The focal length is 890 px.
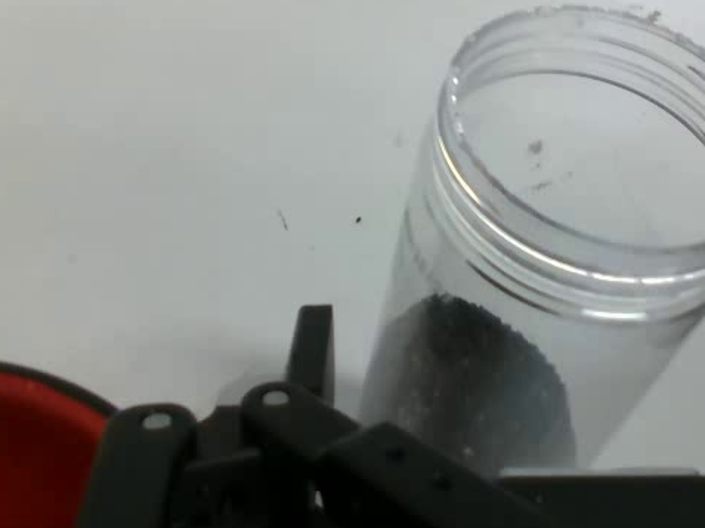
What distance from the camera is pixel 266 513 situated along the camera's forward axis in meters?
0.14

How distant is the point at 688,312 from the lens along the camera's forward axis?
0.16 metres

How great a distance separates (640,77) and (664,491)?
0.09m

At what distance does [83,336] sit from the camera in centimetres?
32.4

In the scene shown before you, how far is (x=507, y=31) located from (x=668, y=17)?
0.34m

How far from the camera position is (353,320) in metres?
0.34

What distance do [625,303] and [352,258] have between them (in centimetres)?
21.0

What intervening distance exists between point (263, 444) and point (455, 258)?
0.160 feet

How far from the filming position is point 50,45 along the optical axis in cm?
40.6

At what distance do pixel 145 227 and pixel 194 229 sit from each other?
0.061 ft

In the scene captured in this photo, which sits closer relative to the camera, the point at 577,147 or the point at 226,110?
the point at 577,147

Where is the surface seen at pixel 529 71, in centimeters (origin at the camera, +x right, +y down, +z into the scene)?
(3.4, -3.7, 17.0)

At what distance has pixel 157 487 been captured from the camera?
0.384 feet

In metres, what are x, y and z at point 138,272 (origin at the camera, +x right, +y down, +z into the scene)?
(-0.081, 0.003, 0.342)

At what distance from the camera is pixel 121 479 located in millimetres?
119

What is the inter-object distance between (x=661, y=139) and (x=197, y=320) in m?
0.20

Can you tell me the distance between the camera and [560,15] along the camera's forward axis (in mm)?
170

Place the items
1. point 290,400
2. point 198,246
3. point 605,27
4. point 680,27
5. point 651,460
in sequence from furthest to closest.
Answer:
point 680,27
point 198,246
point 651,460
point 605,27
point 290,400

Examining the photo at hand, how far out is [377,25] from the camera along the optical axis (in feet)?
1.44

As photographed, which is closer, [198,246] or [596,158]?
[596,158]

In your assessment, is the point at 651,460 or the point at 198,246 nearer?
the point at 651,460

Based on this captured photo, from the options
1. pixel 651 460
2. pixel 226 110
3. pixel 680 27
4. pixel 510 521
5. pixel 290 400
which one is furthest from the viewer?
pixel 680 27

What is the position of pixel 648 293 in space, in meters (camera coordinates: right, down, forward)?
(0.050, 0.005, 0.150)
